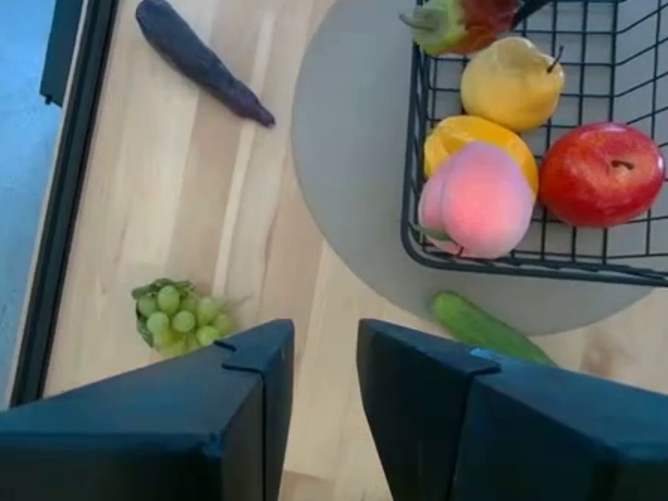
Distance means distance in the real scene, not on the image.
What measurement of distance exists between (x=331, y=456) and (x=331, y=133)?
0.962 ft

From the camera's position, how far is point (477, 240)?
0.33m

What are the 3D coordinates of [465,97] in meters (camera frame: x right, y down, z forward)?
(0.108, -0.127, 0.420)

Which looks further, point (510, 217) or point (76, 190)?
point (76, 190)

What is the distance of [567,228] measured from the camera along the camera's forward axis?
44.6 cm

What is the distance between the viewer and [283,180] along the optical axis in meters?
0.45

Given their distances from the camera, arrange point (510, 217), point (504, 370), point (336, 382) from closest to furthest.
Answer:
1. point (504, 370)
2. point (510, 217)
3. point (336, 382)

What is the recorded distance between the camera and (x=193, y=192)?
0.45 m

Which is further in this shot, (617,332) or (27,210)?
(27,210)

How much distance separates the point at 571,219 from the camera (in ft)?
1.31

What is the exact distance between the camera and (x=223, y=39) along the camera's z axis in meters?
0.47

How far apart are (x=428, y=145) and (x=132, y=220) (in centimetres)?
28.0

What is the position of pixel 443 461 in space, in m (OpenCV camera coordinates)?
(0.016, 0.031, 0.072)

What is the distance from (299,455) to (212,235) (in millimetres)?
216

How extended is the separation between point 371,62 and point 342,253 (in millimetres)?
182

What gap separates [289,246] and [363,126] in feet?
0.43

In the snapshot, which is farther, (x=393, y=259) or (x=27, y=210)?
(x=27, y=210)

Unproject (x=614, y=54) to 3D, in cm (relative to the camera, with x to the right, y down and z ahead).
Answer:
(24.8, -17.4, 45.8)

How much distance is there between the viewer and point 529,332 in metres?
0.44

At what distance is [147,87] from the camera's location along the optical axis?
0.46 m

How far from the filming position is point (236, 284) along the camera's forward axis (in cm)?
44.4

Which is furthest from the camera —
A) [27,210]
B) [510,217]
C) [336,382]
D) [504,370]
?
[27,210]

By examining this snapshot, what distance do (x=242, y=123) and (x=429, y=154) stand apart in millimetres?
179
